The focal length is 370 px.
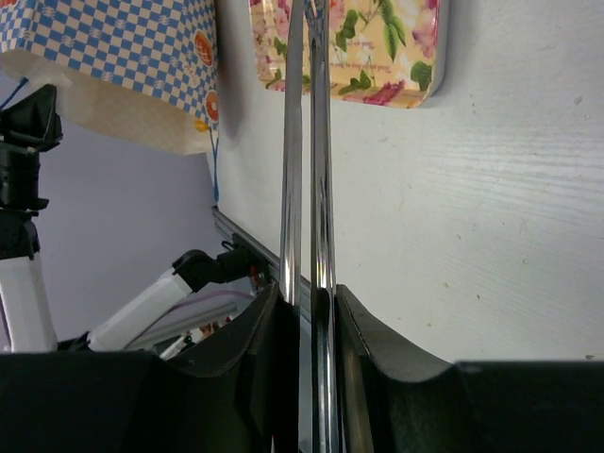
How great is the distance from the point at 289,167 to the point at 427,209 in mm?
164

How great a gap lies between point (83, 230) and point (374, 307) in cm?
78.9

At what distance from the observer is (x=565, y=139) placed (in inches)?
7.21

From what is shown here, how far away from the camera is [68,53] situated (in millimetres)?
418

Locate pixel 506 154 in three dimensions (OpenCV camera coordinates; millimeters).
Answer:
(114, -45, 214)

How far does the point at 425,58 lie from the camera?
24.2 centimetres

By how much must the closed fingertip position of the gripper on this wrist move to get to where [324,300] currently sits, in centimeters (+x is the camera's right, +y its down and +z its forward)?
(0.7, 0.6, -1.9)

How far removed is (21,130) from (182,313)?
22.57 inches

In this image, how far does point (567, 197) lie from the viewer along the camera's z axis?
190mm

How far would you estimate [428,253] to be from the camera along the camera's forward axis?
0.976 feet

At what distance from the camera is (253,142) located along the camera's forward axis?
1.939ft

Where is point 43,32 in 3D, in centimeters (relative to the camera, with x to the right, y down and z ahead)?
(-29.2, -21.9, 40.3)

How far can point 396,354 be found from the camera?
80 millimetres

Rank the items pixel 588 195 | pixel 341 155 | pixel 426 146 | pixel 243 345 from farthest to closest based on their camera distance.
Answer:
pixel 341 155
pixel 426 146
pixel 588 195
pixel 243 345

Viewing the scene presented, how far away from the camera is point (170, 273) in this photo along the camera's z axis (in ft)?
2.30

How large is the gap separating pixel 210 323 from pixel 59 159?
54.2cm

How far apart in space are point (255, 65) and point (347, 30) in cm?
22.3

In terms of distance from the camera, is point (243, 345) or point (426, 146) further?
point (426, 146)

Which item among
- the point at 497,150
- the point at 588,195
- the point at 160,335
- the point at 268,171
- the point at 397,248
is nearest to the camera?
the point at 588,195

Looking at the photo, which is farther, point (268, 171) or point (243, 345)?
point (268, 171)

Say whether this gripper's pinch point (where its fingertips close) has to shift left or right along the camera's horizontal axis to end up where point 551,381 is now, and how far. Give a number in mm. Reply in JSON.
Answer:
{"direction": "right", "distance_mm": 23}

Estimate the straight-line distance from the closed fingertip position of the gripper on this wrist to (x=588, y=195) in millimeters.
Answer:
147

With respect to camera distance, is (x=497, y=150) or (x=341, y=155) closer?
(x=497, y=150)

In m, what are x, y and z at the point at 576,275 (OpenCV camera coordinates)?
(0.143, 0.023, 0.197)

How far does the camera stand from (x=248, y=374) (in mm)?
71

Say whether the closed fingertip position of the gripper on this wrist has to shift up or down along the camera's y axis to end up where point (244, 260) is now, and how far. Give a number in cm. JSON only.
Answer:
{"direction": "down", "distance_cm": 3.9}

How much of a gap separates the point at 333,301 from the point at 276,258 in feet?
1.73
